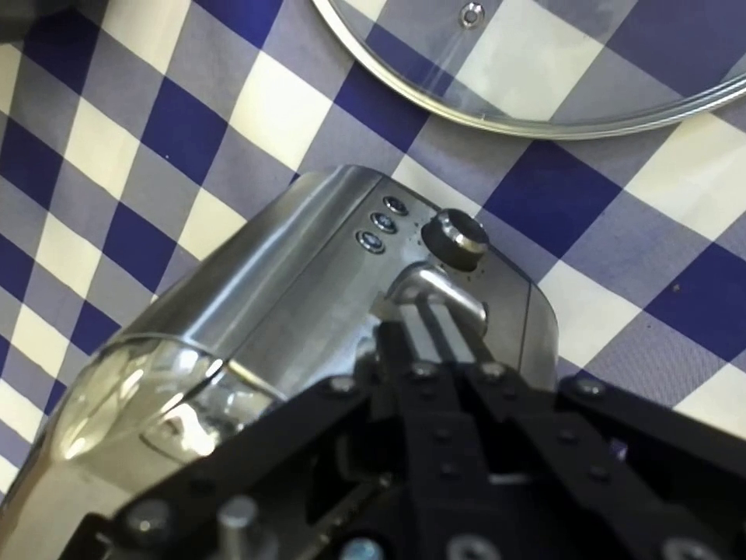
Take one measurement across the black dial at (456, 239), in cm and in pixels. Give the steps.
Actual span ≈ 2.6 cm
Opposite edges: (432, 218), (480, 260)
Span in the image = sqrt((480 - 432)^2 + (260 - 218)^2) = 64 px
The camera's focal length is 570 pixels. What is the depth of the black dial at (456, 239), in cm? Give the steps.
Depth = focal length * actual span / span in the image = 570 * 2.6 / 64 = 23.2 cm
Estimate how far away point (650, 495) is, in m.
0.084
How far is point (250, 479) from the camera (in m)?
0.092
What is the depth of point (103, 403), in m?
0.162
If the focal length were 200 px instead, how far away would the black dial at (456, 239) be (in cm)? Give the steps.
Depth = focal length * actual span / span in the image = 200 * 2.6 / 64 = 8.1 cm
